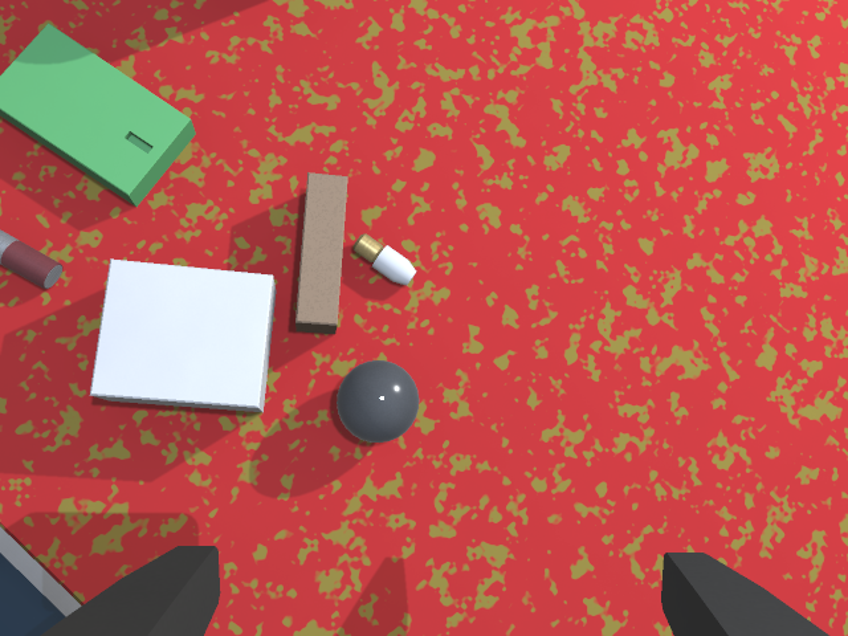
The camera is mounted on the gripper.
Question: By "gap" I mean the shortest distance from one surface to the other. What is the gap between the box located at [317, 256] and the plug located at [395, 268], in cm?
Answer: 0.6 centimeters

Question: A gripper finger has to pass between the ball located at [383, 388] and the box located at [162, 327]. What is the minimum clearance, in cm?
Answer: 3.5 centimeters

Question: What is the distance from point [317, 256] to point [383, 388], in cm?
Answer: 7.3 centimeters

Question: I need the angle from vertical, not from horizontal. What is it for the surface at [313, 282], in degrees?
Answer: 90°

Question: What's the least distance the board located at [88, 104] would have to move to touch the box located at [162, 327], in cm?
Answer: 3.7 centimeters

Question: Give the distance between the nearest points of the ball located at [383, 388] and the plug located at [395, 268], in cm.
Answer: 4.4 centimeters

